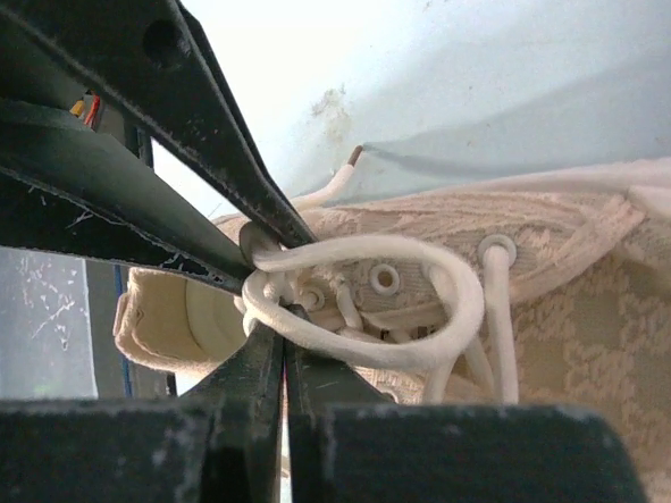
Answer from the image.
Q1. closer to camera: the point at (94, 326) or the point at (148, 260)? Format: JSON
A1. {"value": "point at (148, 260)"}

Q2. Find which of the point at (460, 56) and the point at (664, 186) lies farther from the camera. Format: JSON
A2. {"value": "point at (460, 56)"}

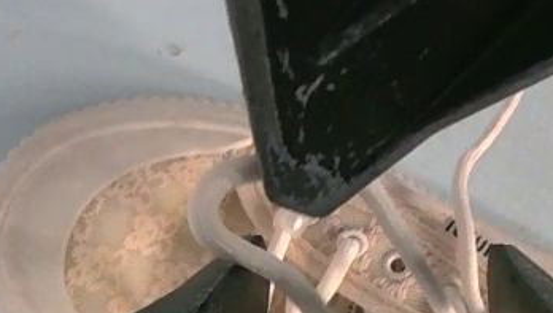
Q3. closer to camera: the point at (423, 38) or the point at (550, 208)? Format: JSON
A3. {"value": "point at (423, 38)"}

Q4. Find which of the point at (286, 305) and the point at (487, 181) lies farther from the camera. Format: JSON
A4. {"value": "point at (487, 181)"}

